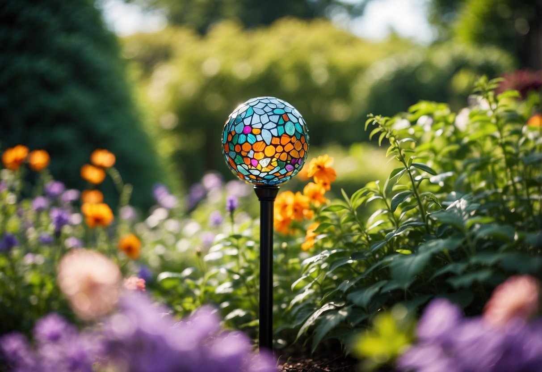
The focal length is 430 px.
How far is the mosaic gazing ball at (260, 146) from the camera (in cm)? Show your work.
Opposite edges: (265, 96), (265, 185)
Real size ~ 28.1 cm
Apparent size = 185 - 96 = 89 px
Depth = focal length * real size / apparent size = 430 * 28.1 / 89 = 135.8 cm
